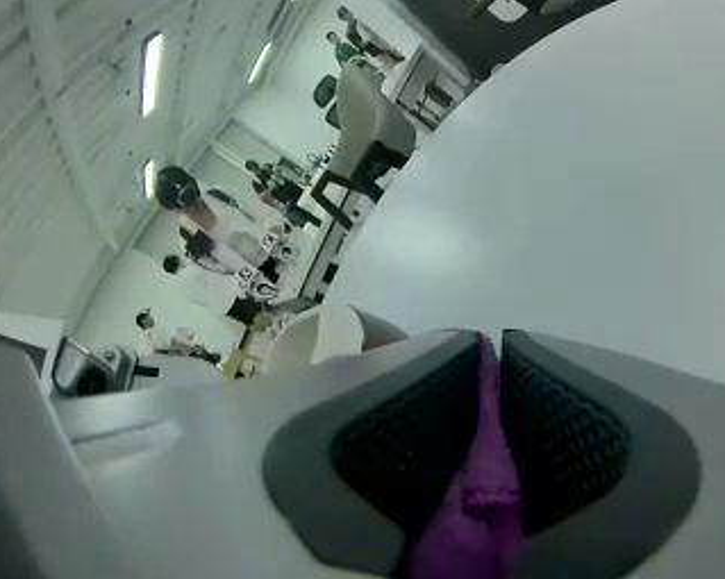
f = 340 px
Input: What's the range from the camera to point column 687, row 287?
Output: About 7.8 centimeters.
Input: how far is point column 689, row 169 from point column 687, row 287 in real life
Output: Roughly 4.6 centimeters.
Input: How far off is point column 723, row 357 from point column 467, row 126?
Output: Around 26.4 centimeters, point to point.
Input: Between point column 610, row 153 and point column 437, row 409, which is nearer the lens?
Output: Point column 437, row 409 is closer.
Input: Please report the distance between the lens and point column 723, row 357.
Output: Its depth is about 6.4 centimeters.
